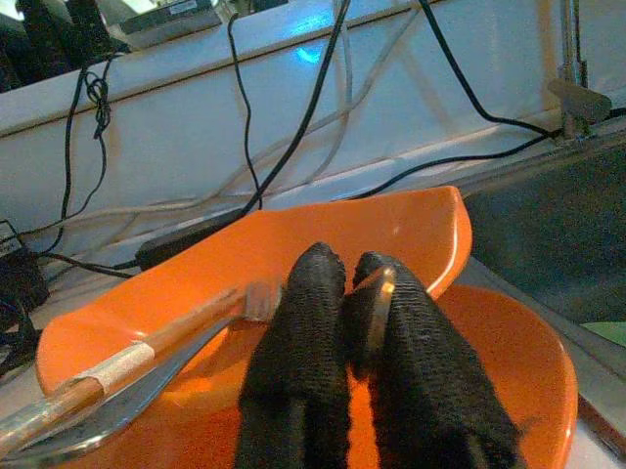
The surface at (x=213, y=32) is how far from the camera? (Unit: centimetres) around 42 centimetres
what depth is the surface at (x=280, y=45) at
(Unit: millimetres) around 435 millimetres
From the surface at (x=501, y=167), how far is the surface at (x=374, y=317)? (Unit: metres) around 0.44 metres
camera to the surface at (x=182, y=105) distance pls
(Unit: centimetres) around 45 centimetres
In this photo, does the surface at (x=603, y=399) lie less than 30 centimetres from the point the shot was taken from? yes
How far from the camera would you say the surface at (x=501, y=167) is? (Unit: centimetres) around 45 centimetres
